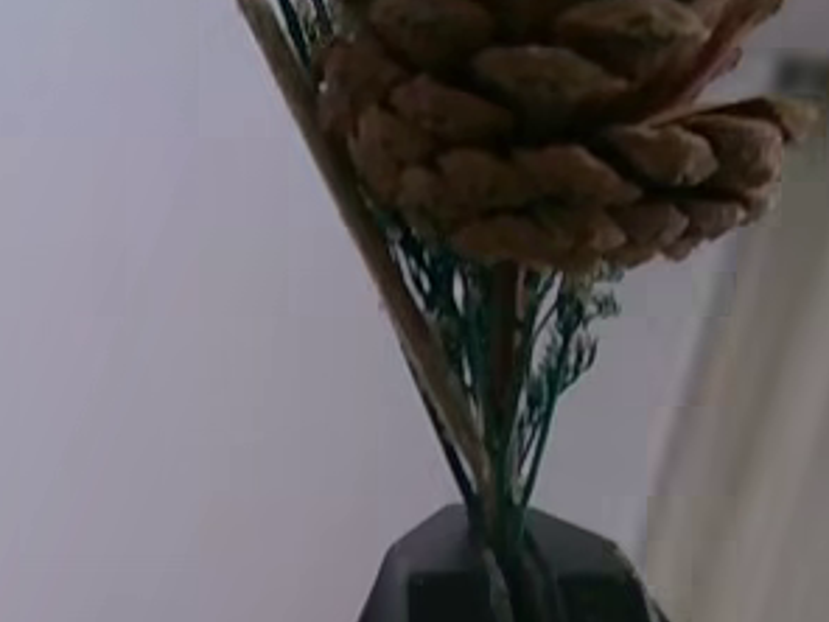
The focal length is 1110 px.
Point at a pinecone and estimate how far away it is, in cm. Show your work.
Pixel: (541, 18)
Edge pixels: (337, 25), (751, 25)
Size in the image = 751 − 337 = 414 px
Real size ≈ 3.5 cm
Depth = focal length × real size / size in the image = 1110 × 3.5 / 414 = 9.4 cm
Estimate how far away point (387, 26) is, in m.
0.090
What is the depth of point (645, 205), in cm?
8.8
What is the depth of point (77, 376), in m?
0.824
